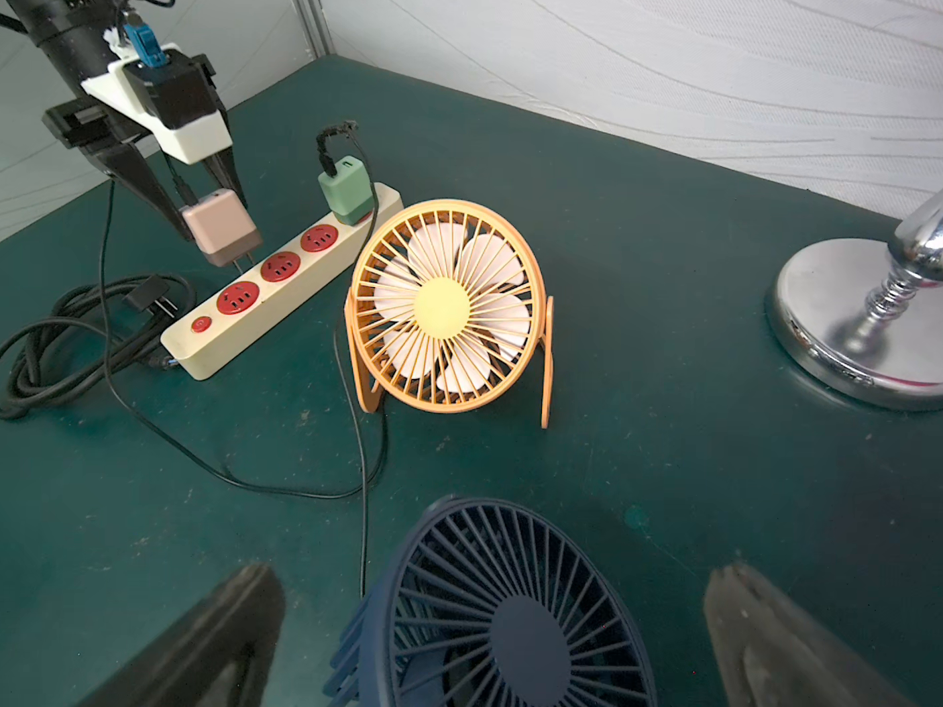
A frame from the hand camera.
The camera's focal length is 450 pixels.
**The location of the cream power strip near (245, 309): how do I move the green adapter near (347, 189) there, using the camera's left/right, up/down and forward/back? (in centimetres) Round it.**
left: 8, then down: 11, then back: 3

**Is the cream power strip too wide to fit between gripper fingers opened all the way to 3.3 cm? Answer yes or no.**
Yes.

